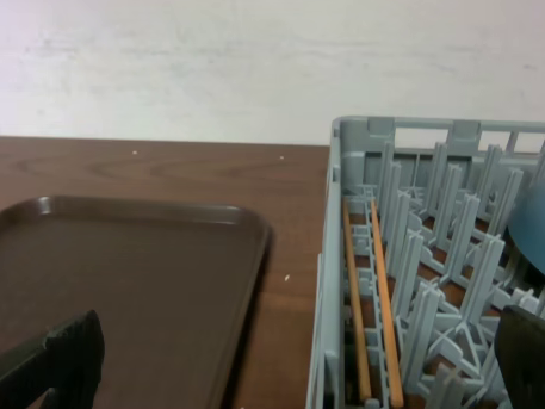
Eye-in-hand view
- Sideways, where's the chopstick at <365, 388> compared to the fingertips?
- It comes to 4.0 centimetres to the right.
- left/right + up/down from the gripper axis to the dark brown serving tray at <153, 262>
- Move 14.2 centimetres to the left and 13.8 centimetres down.
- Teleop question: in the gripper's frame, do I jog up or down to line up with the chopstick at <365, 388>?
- To aim directly at the chopstick at <365, 388>, the end effector must shift, in its own frame, down.
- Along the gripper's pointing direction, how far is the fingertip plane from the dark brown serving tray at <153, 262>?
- 24.0 centimetres more.
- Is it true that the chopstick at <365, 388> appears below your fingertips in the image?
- Yes.
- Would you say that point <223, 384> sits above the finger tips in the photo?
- No.
